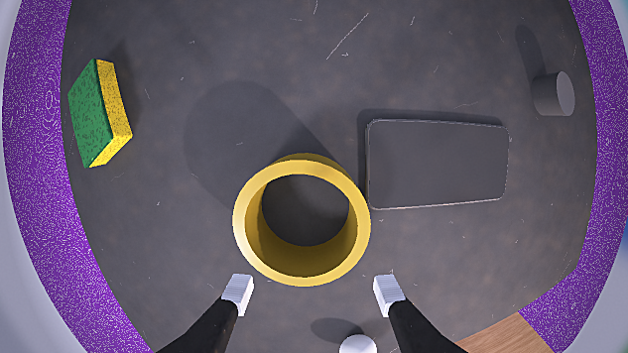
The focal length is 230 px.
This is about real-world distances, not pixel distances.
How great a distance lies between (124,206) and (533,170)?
48.3 centimetres

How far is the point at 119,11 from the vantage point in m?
0.154

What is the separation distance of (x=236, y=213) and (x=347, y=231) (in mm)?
87

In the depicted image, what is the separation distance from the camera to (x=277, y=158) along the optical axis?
186 mm

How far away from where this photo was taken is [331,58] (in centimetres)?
16.8

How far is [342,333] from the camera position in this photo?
223 millimetres

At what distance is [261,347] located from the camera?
0.233 meters

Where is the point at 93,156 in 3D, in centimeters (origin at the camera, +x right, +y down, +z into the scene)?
(-22.5, -2.1, 15.4)

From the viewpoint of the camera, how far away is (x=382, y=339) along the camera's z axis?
22.5cm

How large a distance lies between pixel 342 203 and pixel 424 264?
11.1 centimetres

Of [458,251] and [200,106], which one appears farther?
[458,251]

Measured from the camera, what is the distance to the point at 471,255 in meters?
0.200

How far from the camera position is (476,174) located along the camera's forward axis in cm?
17.4

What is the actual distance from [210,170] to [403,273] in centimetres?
21.1

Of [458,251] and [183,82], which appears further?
[458,251]

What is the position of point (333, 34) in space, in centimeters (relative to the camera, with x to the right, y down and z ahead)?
(1.7, -11.9, 16.4)
